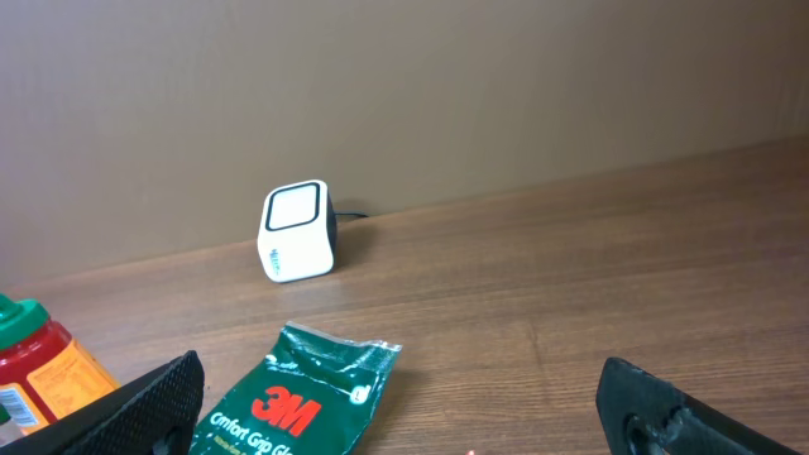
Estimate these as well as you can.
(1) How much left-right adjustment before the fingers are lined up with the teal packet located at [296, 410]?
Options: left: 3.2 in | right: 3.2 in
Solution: left: 3.2 in
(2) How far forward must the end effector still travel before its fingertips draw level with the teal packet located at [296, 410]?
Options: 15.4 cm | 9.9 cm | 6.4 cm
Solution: 15.4 cm
